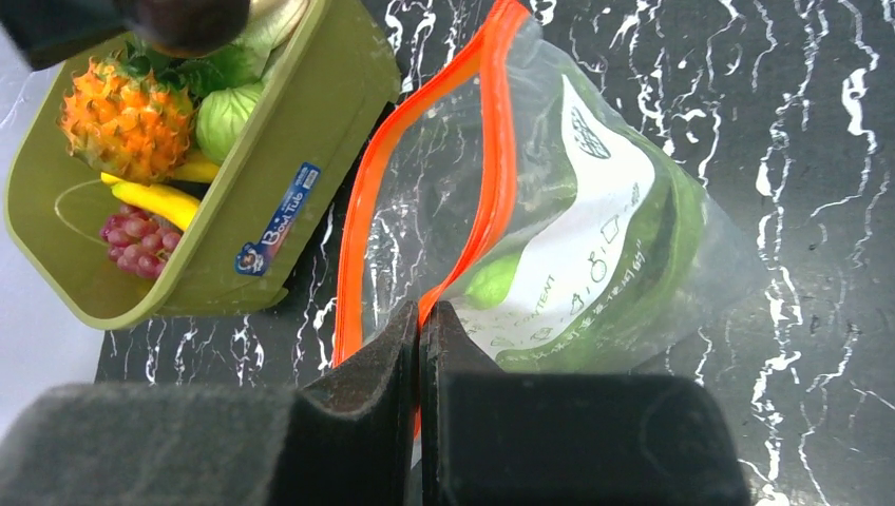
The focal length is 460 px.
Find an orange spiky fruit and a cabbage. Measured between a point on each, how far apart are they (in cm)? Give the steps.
Orange spiky fruit: at (127, 105), depth ≈ 39.4 cm
Cabbage: at (227, 120), depth ≈ 42.8 cm
Offset across the image ≈ 7.1 cm
Depth offset = 42.8 - 39.4 = 3.4 cm
Total distance = sqrt(offset across the image^2 + depth offset^2) = sqrt(7.1^2 + 3.4^2) = 7.9 cm
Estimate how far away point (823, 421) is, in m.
0.318
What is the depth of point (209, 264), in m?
0.383
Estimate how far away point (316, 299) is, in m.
0.496
